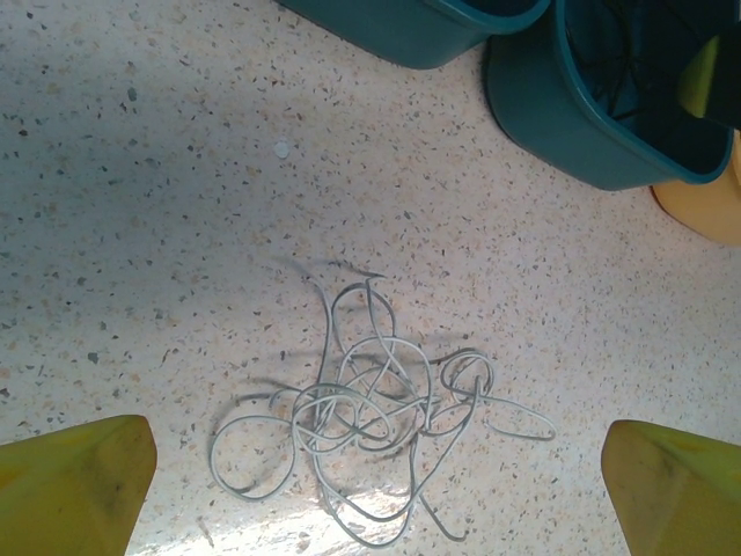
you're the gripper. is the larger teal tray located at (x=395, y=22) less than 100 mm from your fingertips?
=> No
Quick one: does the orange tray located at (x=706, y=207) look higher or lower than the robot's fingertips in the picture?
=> Higher
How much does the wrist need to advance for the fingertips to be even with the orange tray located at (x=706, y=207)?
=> Around 245 mm
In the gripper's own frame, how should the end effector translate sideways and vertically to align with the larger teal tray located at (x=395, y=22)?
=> 7 mm right, 83 mm up
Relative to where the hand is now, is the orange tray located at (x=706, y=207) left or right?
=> Right
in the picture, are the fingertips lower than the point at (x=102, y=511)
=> No
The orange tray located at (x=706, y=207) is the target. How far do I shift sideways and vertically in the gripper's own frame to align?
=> 236 mm right, 28 mm down
